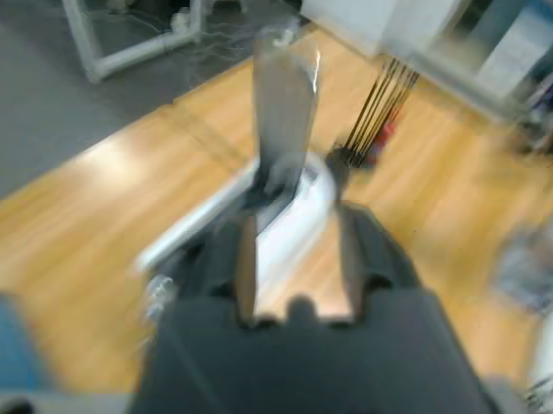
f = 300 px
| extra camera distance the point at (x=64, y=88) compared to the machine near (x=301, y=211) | 1.311 metres |
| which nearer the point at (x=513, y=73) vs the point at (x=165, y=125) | The point at (x=165, y=125) |
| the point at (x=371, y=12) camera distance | 1.928 metres |
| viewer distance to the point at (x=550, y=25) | 1.486 metres |
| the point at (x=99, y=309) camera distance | 0.414 metres |
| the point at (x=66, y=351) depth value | 0.382 metres |
